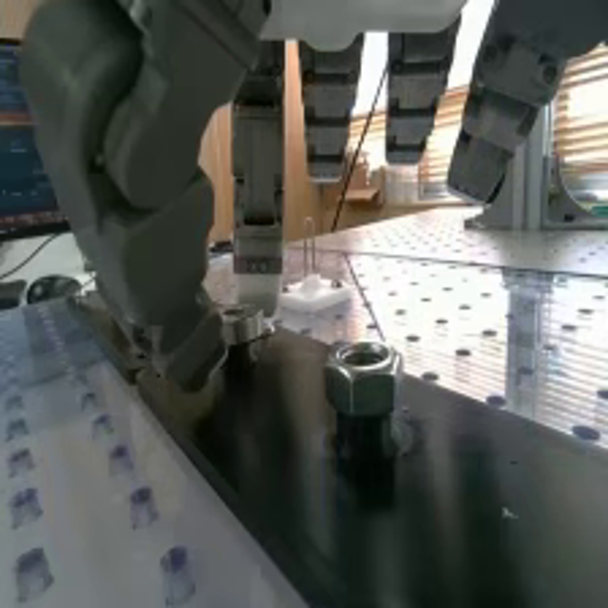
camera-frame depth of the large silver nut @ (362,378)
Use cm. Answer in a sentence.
Measured from the camera, the large silver nut @ (362,378) is 8.9 cm away.

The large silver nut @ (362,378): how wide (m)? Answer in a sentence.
The large silver nut @ (362,378) is approximately 0.018 m in width.

